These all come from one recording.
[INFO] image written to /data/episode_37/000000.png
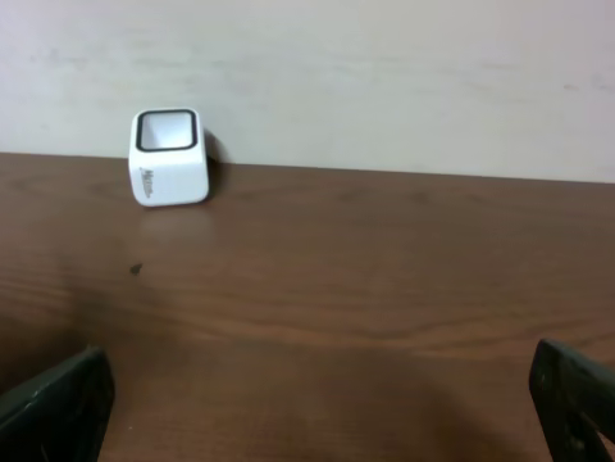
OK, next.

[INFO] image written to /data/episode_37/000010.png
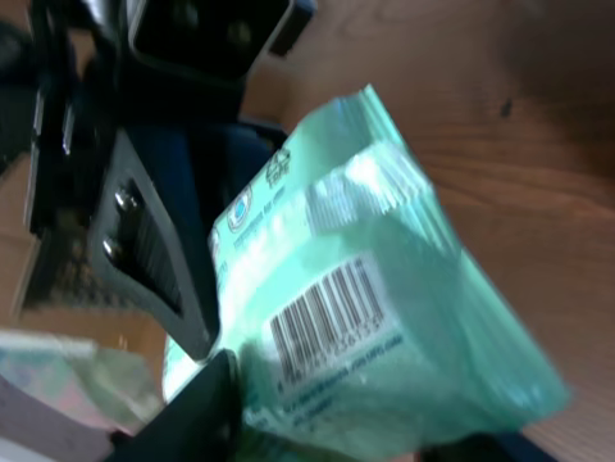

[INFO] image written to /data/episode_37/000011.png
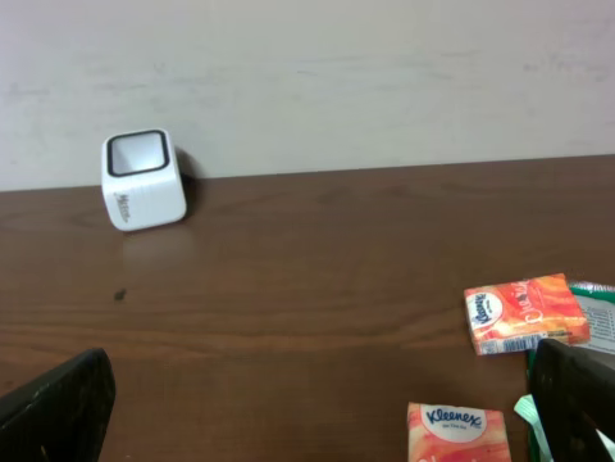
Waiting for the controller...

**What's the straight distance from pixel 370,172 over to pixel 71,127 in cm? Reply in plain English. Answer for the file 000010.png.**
Straight line: 11.1 cm.

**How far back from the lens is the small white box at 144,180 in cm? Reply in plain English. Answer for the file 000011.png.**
48.1 cm, roughly.

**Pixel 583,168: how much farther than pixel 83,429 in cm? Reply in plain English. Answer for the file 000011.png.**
48.2 cm.

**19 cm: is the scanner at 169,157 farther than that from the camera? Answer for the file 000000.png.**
Yep

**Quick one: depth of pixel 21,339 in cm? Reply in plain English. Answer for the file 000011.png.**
About 35.7 cm from the camera.

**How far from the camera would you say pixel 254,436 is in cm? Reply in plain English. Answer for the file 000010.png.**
About 8.5 cm.

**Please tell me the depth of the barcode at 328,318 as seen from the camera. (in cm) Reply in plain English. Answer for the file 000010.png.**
Close to 7.2 cm.

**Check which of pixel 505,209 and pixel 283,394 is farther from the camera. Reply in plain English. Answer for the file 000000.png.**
Pixel 505,209 is further.

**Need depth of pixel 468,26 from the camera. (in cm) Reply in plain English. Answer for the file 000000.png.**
Roughly 48.2 cm.

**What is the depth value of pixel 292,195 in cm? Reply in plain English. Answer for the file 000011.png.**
Looks like 56.0 cm.

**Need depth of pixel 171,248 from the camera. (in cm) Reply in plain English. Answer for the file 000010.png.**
About 12.0 cm.

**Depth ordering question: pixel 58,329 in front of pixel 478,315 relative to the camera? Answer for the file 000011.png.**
Nope

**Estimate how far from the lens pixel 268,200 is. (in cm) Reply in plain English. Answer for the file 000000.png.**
It's 51.5 cm away.

